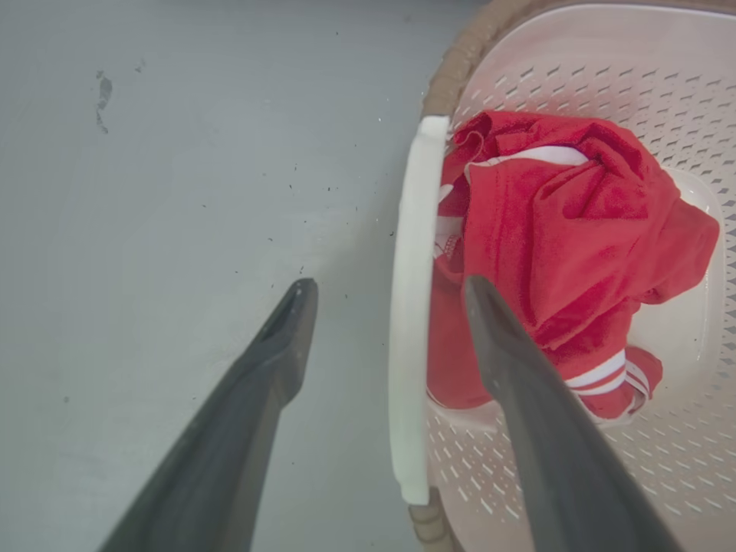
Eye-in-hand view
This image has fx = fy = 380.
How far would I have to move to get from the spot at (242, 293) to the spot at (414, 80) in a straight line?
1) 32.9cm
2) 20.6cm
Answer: 2)
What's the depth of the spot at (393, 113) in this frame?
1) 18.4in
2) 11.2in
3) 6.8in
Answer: 2)
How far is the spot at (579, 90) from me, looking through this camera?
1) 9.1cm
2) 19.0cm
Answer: 2)
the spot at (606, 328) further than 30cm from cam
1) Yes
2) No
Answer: 2)
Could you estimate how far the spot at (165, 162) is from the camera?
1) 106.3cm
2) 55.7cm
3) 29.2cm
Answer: 3)
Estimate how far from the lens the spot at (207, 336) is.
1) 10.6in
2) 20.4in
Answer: 1)
